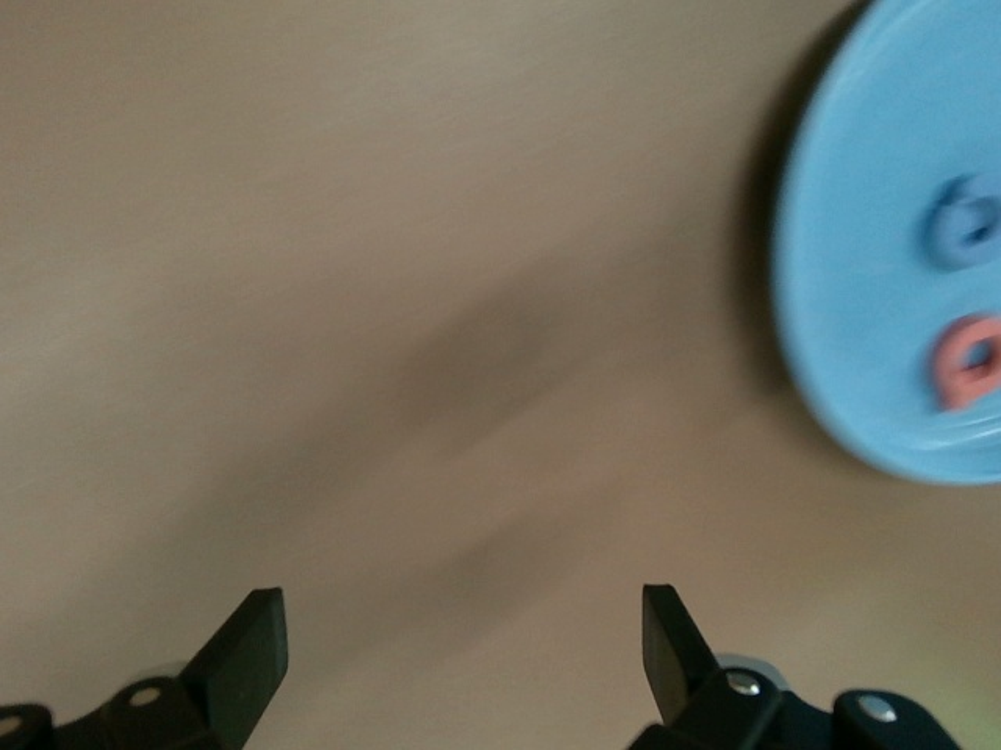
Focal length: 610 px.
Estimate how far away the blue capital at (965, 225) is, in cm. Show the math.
True size: about 3.2 cm
Endpoints: (965, 177), (965, 267)
Size in pixels = 267 - 177 = 90 px
Depth = focal length * true size / size in pixels = 610 * 3.2 / 90 = 21.7 cm
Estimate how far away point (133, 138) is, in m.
0.18
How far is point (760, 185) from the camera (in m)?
0.21
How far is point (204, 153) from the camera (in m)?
0.18
